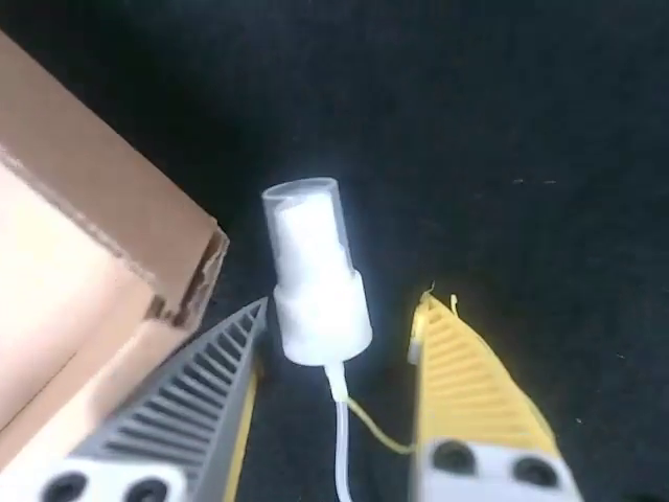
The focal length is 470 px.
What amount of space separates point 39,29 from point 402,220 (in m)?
0.108

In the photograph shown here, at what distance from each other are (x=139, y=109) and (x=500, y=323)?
12.1 centimetres

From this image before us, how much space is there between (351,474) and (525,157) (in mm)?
116

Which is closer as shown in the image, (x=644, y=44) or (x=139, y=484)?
(x=139, y=484)

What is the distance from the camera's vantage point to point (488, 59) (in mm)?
123

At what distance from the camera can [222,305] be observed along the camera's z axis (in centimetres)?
14.4

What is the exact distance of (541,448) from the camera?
79 mm

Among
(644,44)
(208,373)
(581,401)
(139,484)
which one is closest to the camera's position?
(139,484)

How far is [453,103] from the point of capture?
126mm

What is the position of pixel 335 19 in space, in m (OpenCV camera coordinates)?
(0.003, -0.057, 0.120)

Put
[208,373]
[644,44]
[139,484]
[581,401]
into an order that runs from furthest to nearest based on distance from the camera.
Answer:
1. [581,401]
2. [644,44]
3. [208,373]
4. [139,484]

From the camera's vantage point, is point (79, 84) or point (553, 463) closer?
point (553, 463)

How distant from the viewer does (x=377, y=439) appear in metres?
0.158

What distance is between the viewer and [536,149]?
131 mm

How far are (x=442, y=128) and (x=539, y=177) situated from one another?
0.102 ft

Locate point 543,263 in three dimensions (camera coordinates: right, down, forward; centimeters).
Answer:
(6.4, 0.5, 14.0)

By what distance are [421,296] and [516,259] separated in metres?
0.030

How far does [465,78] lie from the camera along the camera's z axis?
0.124 meters

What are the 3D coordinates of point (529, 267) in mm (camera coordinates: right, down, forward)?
(60, 7, 140)

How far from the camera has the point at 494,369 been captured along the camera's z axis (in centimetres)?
9.8

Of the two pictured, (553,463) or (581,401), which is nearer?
(553,463)

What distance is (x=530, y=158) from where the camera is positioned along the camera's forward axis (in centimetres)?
13.1
